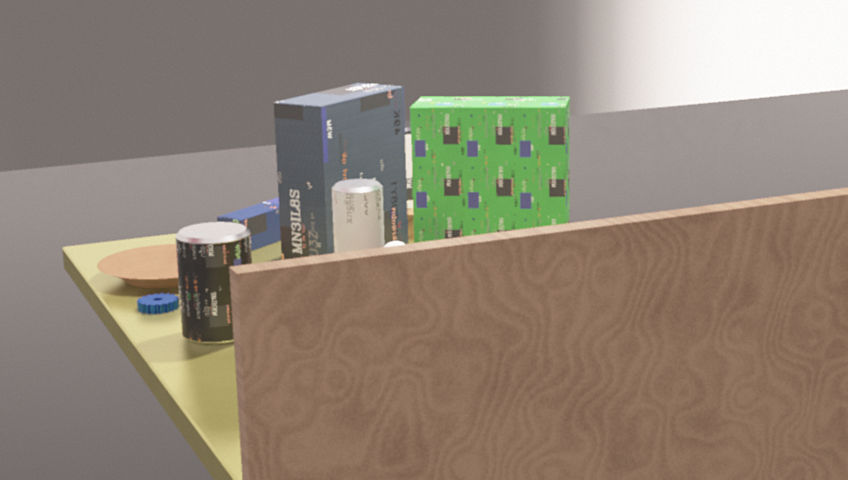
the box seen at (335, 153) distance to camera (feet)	5
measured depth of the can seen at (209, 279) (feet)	5
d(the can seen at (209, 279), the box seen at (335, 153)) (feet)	1
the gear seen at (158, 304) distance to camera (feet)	5
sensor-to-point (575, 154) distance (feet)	20
